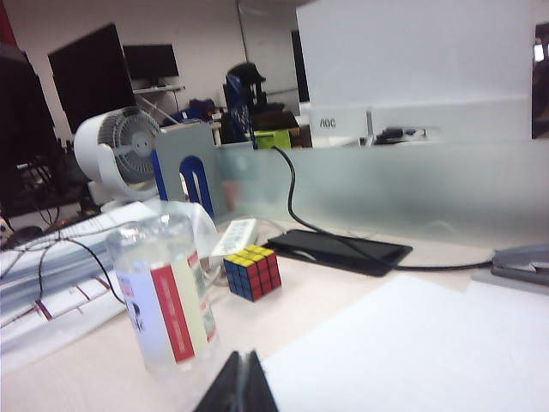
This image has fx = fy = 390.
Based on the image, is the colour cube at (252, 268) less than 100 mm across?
yes
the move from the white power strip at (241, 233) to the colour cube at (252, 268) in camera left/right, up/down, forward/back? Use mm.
33 to the right; 36 down; 176 back
